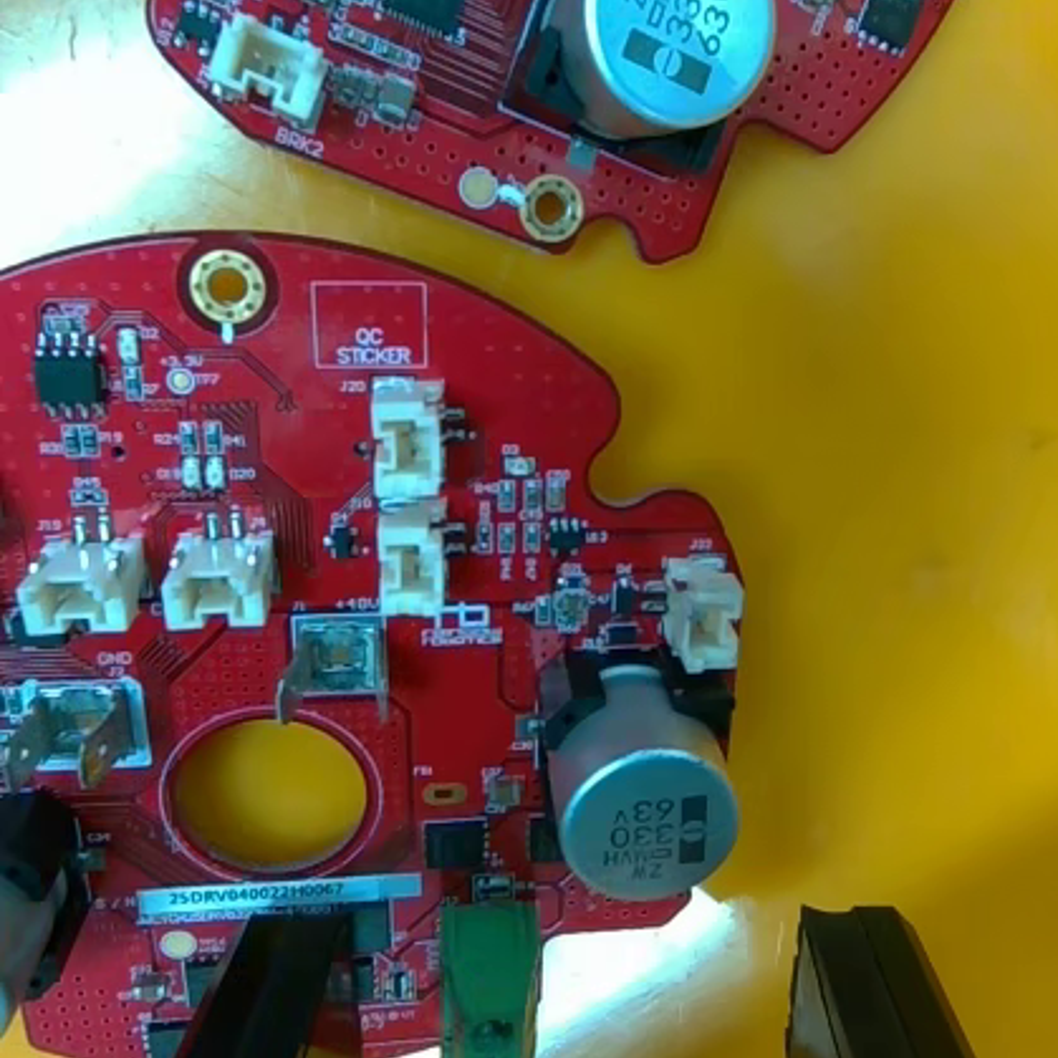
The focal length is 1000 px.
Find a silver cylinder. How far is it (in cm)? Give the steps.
Position in the image: (632, 796)
Edges: (618, 667), (662, 897)
Apparent size = sqrt((662 - 618)^2 + (897 - 667)^2) = 234 px
Real size ≈ 2.0 cm
Distance = focal length * real size / apparent size = 1000 * 2.0 / 234 = 8.5 cm
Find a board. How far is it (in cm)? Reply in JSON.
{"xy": [238, 392], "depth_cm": 8.4}
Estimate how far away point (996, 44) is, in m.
0.101
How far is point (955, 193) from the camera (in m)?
0.104
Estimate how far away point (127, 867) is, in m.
0.097
